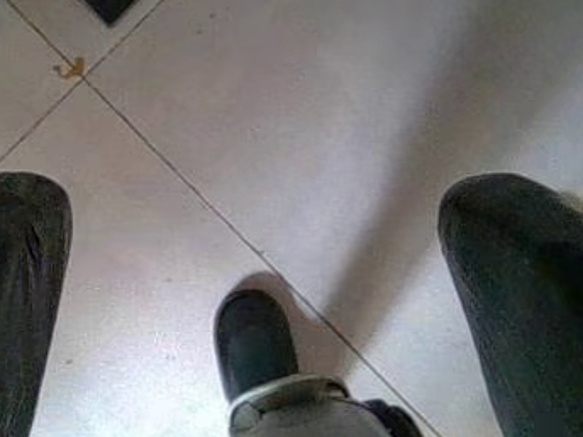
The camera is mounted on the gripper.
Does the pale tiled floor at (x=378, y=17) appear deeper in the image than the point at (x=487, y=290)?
yes
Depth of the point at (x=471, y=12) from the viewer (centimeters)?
The z-distance from the camera to the point at (x=471, y=12) is 63.7 cm.
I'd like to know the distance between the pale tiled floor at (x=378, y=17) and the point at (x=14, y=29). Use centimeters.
distance from the pale tiled floor at (x=378, y=17) to the point at (x=14, y=29) is roughly 33.0 cm
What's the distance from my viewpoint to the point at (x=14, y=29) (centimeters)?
The scene depth at the point at (x=14, y=29) is 58.3 cm.
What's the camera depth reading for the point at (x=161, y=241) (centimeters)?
The distance between the lens and the point at (x=161, y=241) is 61.8 cm.
